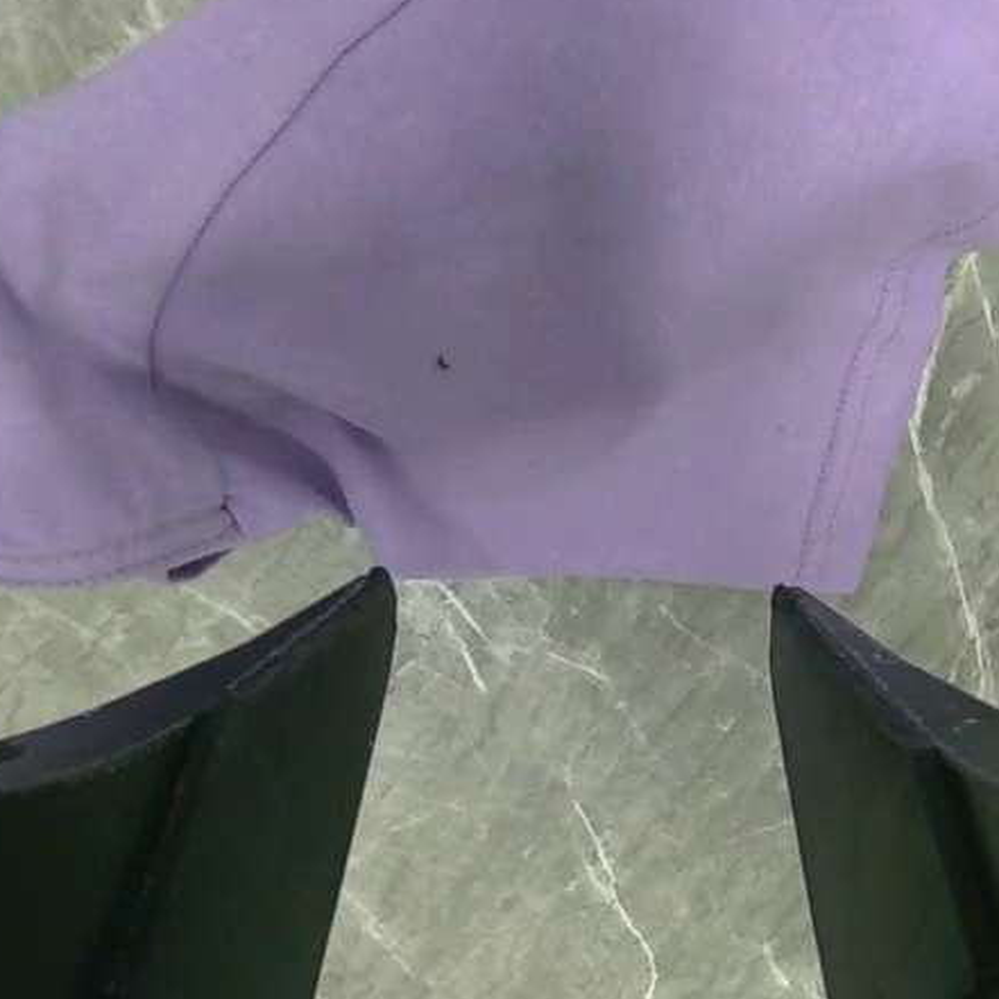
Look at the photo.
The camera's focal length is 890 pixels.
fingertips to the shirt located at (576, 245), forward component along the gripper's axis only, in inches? About 2.3 inches.
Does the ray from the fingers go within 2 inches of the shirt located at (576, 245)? Yep.
